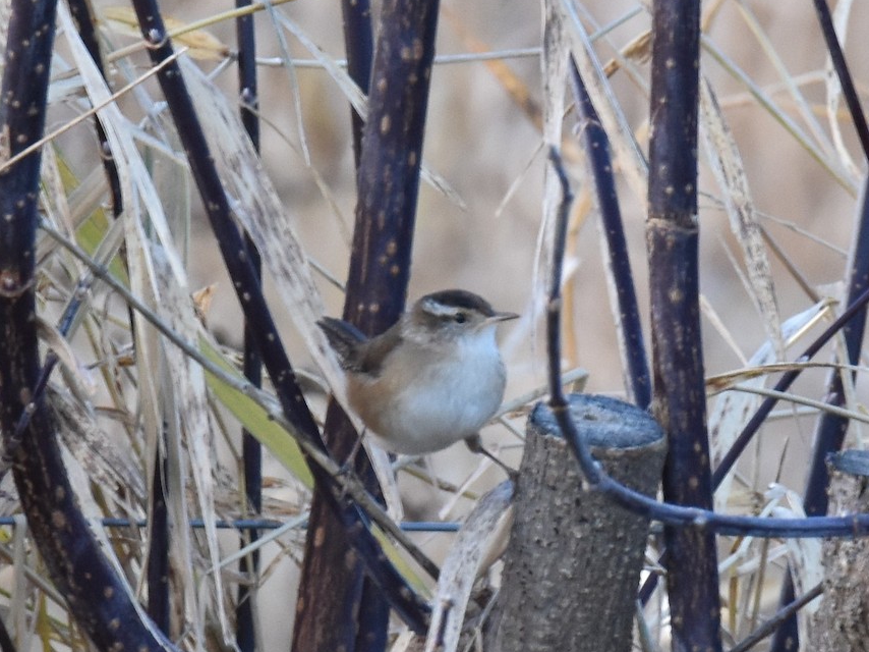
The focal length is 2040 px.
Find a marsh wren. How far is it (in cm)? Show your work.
Pixel: (424, 373)
Endpoints: (348, 397), (517, 315)
Size in pixels = √((517 - 348)² + (397 - 315)²) = 188 px
Real size ≈ 7.5 cm
Distance = focal length × real size / size in pixels = 2040 × 7.5 / 188 = 81.4 cm
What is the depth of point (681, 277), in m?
0.61
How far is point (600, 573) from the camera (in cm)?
62.8
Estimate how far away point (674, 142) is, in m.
0.61
